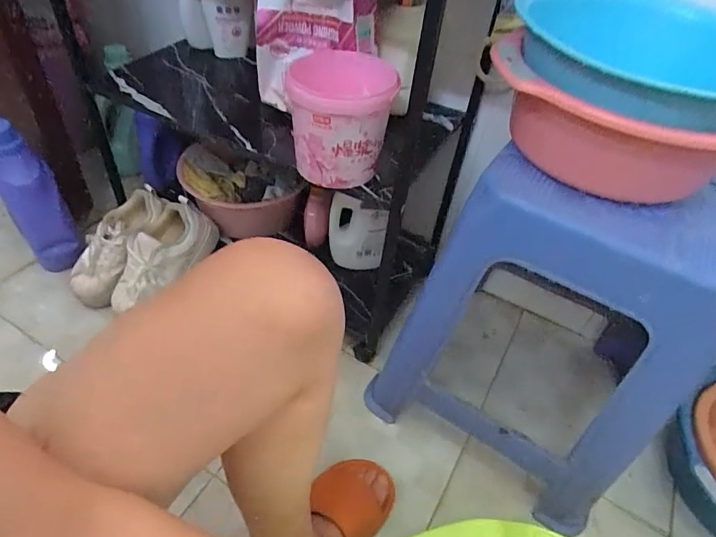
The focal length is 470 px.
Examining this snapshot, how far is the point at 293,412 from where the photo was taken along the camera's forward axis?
1.287 ft

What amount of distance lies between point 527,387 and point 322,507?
1.446ft

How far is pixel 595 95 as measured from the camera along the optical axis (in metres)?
0.441

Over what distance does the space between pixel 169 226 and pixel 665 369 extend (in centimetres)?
77.0

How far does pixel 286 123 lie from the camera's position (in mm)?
732

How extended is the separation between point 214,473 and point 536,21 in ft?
2.414

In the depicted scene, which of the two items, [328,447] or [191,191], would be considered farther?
[191,191]

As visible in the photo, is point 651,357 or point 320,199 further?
point 320,199

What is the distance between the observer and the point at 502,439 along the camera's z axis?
65.3cm

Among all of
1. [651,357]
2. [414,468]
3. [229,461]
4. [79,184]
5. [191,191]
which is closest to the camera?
[229,461]

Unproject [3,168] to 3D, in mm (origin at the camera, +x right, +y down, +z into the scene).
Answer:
(-619, -175, 780)

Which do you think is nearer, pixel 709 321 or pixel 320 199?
pixel 709 321

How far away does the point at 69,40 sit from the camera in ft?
2.453

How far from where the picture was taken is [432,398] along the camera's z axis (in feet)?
2.277

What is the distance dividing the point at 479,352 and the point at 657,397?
371 millimetres

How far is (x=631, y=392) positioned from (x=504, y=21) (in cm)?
48.2

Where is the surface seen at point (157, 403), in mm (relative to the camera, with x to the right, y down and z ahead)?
(-139, 94, 317)

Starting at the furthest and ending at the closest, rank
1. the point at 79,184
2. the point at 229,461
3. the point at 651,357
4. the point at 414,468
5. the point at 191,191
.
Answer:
the point at 79,184
the point at 191,191
the point at 414,468
the point at 651,357
the point at 229,461

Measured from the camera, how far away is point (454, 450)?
0.756 m

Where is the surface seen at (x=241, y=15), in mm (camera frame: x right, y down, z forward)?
(-199, -429, 780)

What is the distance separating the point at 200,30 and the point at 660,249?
0.827 m

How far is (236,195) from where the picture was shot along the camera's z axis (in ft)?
3.175

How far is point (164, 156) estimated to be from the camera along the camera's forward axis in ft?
3.077
